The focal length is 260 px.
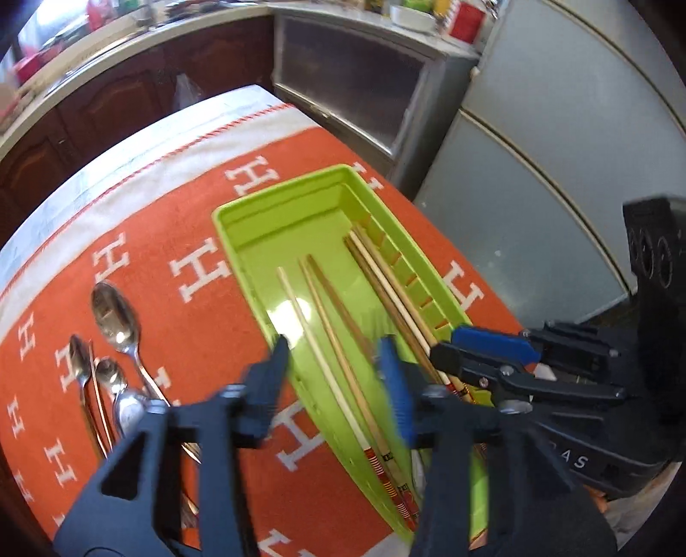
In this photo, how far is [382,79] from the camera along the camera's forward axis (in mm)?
524

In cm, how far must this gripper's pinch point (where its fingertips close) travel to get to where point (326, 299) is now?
7.5

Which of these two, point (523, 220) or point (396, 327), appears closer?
point (396, 327)

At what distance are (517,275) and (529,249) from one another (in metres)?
0.091

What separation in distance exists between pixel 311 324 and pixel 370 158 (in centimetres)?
65.5

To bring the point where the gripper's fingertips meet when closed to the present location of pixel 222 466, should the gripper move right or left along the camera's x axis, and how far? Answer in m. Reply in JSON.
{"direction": "left", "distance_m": 0.027}

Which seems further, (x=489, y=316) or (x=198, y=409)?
(x=489, y=316)

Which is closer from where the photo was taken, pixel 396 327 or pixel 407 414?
pixel 407 414

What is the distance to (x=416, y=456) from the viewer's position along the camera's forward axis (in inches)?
6.04

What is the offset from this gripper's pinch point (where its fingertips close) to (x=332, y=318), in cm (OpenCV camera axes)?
(-0.2, 0.2, 6.8)

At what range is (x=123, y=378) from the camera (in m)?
0.146

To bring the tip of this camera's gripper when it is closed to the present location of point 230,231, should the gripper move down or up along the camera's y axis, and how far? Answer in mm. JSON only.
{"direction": "up", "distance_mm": 65}

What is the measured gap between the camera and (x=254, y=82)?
776mm

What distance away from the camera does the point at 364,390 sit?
6.95 inches

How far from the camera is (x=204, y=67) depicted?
1.935ft

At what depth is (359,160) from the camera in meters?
0.289

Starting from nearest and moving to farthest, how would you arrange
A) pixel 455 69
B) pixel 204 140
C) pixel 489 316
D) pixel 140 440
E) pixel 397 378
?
pixel 140 440, pixel 397 378, pixel 489 316, pixel 204 140, pixel 455 69

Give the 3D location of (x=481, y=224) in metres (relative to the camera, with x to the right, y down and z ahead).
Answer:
(0.363, -0.114, 0.580)

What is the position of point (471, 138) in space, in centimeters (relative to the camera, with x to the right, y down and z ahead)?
(30.0, -29.1, 47.5)

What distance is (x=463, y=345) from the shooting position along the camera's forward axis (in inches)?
5.06

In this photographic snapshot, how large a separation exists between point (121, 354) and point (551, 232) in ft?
2.325

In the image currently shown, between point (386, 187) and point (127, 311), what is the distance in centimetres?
27.8

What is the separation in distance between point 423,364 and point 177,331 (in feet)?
0.635

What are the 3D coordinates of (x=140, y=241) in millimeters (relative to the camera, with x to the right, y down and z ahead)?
(-190, -28, 205)

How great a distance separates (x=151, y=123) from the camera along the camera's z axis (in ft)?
1.977

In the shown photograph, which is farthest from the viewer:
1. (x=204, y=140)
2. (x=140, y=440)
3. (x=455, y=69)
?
(x=455, y=69)

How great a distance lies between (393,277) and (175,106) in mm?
882
